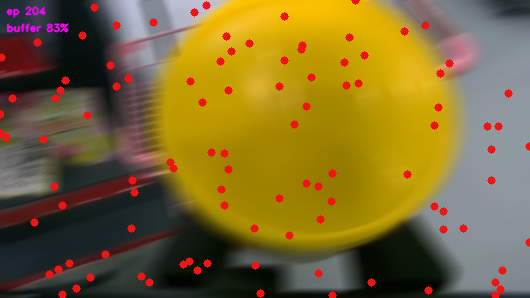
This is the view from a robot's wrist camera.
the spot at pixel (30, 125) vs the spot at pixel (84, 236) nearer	spot at pixel (30, 125)
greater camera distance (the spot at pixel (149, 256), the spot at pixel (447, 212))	spot at pixel (447, 212)
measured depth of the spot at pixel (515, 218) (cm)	120.4
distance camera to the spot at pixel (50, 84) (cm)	70.4
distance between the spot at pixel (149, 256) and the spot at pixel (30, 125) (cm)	66.3
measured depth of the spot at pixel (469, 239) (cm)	115.2
